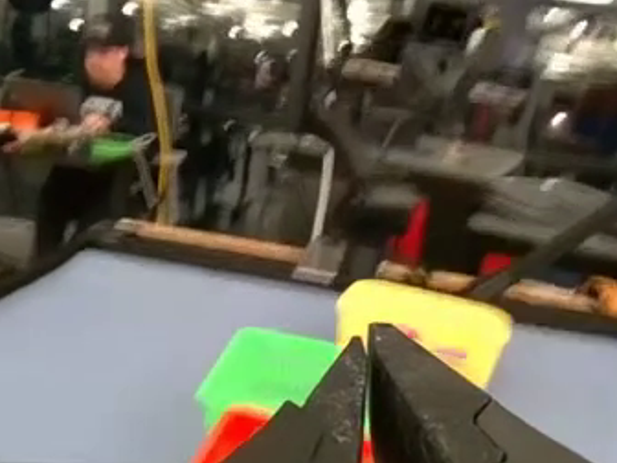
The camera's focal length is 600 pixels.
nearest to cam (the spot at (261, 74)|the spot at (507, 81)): The spot at (507, 81).
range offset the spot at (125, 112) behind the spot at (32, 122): 0.35 metres.
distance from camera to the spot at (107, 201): 2.37 metres.
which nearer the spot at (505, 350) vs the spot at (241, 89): The spot at (505, 350).
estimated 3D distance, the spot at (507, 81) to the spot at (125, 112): 2.32 metres.
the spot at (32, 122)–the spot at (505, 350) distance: 2.17 metres.
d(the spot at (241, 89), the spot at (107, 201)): 1.32 metres.
